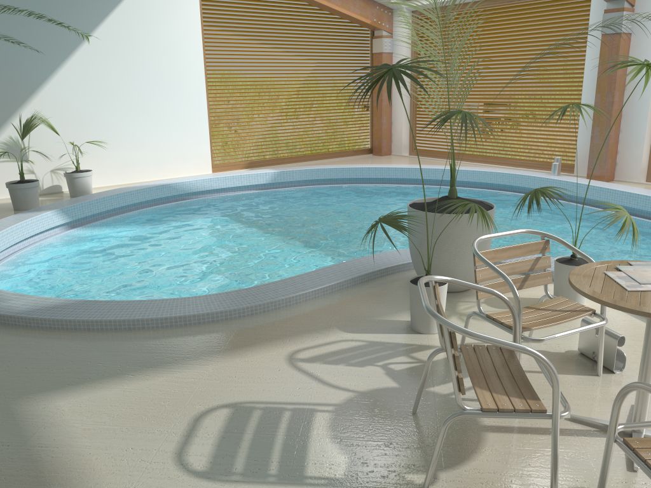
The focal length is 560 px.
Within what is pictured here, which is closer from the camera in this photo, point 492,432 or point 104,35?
point 492,432

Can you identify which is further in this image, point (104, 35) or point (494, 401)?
point (104, 35)

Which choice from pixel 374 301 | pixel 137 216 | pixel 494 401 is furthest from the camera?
pixel 137 216

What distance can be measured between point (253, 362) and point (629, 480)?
1.95 meters

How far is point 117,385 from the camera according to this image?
3.07m

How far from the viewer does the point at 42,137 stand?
8.54 m

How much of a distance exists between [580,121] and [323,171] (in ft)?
14.5

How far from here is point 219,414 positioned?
2774mm

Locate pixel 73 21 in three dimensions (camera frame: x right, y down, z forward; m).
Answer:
(-3.80, -3.35, 8.49)

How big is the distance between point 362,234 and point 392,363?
391cm

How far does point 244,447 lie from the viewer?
8.25 feet

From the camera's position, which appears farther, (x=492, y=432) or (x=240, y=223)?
(x=240, y=223)

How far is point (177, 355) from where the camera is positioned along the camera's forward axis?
340cm

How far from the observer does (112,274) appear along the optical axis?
5.72m

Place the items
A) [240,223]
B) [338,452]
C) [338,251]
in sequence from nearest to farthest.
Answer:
[338,452] → [338,251] → [240,223]

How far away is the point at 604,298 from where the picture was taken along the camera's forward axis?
222 centimetres

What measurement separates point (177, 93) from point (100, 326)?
22.3 feet

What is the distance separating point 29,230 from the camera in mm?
6754

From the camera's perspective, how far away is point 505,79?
10609 millimetres

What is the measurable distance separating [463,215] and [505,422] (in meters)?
1.71

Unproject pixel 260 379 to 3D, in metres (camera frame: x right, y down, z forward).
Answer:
(-0.36, 0.74, 3.10)

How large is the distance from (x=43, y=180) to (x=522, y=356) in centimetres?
786

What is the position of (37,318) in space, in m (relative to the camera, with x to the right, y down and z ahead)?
(-1.94, 0.50, 3.80)
